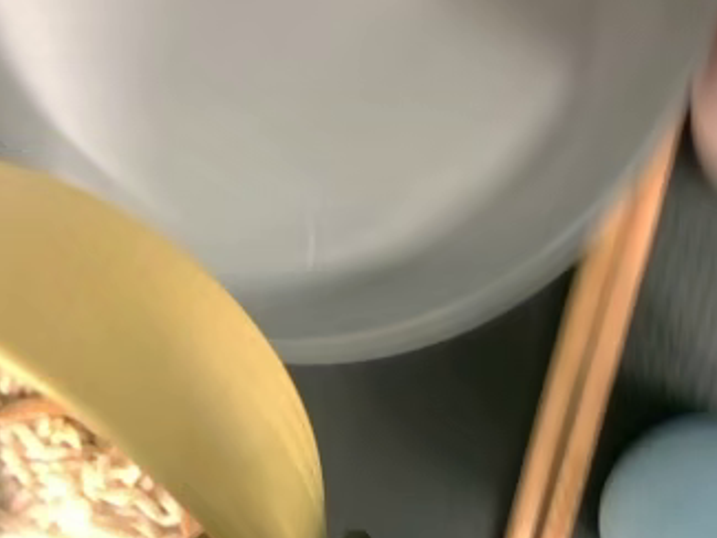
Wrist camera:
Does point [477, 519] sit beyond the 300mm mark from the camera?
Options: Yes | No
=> No
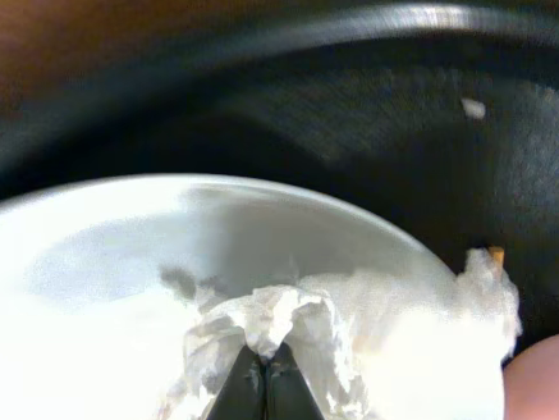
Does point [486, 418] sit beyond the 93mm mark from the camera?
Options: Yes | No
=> Yes
